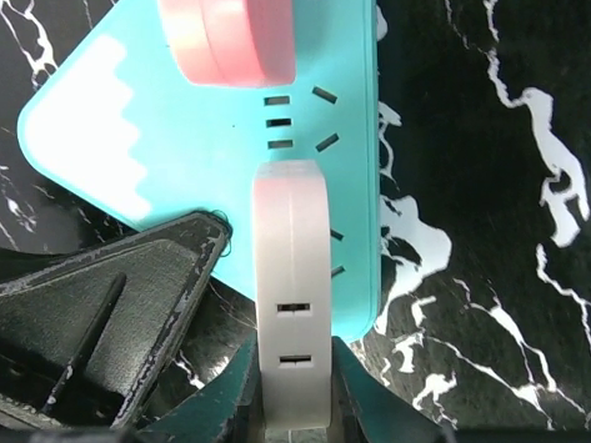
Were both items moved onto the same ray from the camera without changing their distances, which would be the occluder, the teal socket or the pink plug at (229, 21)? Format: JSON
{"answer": "the pink plug"}
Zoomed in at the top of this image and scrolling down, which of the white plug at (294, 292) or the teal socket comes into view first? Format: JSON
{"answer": "the teal socket"}
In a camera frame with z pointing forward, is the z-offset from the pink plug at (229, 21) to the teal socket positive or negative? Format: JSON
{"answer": "positive"}
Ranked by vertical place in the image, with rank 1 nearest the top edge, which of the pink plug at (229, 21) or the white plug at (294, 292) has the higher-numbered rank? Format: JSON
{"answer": "the white plug"}
